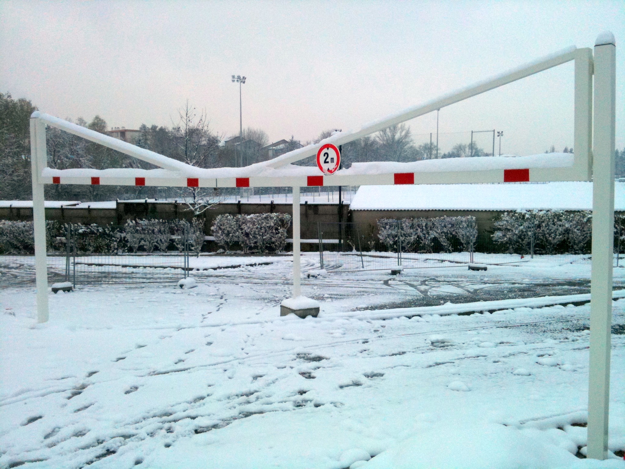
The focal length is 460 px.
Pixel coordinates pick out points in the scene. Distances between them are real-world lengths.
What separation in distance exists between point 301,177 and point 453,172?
2648mm

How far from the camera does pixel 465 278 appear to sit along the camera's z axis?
43.2ft

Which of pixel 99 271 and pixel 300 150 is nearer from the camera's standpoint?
pixel 300 150

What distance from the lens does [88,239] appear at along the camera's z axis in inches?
743

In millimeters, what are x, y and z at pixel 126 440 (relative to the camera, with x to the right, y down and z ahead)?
(-1619, 1789, 4035)

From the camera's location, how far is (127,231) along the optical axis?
18.3 m

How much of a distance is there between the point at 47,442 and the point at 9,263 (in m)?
15.5

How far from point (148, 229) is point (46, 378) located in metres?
13.4

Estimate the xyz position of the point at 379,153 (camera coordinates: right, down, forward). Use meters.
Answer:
(1.27, -1.54, 8.77)

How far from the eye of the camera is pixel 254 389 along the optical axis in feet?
16.8

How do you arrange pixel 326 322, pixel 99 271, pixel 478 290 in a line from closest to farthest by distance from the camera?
pixel 326 322 < pixel 478 290 < pixel 99 271

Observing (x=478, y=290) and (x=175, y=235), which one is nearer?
(x=478, y=290)

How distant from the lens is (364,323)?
26.3 ft

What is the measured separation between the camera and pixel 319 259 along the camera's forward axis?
1747cm

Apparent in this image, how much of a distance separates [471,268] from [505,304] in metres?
5.52

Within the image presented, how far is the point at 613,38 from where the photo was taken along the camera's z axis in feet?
11.3

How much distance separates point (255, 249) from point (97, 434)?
15558mm

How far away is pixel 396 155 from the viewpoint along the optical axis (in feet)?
27.0

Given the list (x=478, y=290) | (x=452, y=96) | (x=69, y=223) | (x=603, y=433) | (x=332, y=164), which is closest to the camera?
(x=603, y=433)

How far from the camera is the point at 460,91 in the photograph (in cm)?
497

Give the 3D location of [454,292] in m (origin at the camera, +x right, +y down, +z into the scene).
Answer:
(3.39, 1.39, 11.08)

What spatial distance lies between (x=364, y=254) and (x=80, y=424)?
15455 mm

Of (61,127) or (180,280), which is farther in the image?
(180,280)
